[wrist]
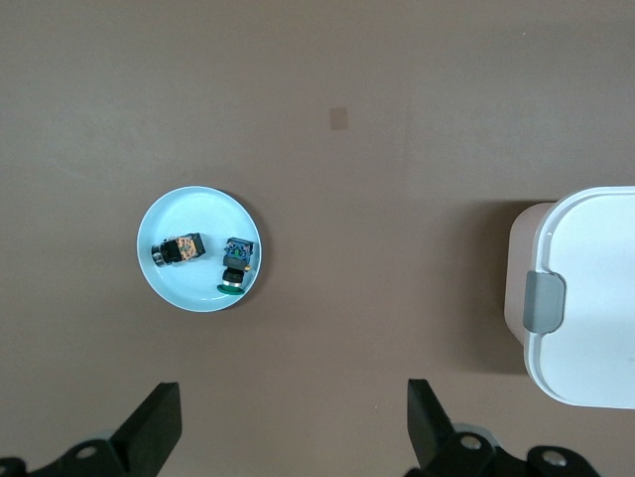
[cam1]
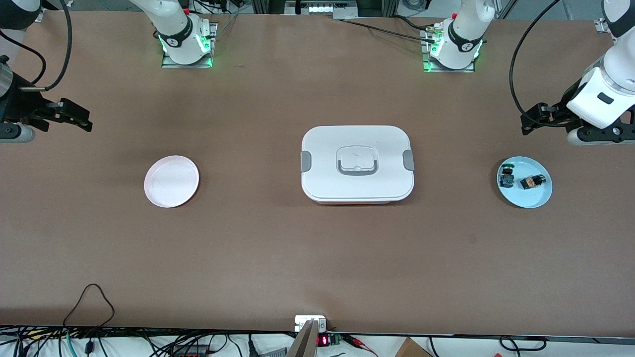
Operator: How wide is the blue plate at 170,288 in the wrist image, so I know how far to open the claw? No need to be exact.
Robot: About 19 cm.
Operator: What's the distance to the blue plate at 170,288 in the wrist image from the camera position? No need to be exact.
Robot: It's about 58 cm away.
